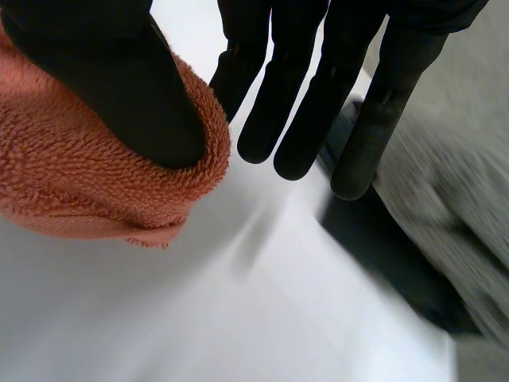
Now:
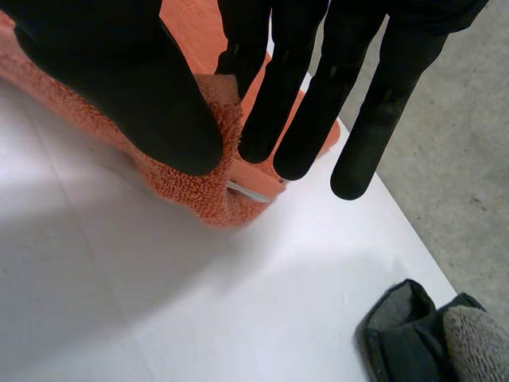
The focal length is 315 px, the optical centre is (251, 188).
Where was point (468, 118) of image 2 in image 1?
out of view
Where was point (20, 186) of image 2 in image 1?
out of view
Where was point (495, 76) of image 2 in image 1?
out of view
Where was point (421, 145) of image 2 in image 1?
out of view
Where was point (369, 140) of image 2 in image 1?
on the gripper
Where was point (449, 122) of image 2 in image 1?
out of view
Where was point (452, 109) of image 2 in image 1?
out of view
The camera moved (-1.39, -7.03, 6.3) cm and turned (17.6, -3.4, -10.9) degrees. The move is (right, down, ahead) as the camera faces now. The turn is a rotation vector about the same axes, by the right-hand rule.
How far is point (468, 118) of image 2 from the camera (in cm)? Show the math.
Same point in image 1: out of view, so can't triangulate
Estimated depth: about 49.8 cm
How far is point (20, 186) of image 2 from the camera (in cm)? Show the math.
Same point in image 1: out of view, so can't triangulate
Estimated depth: about 13.1 cm
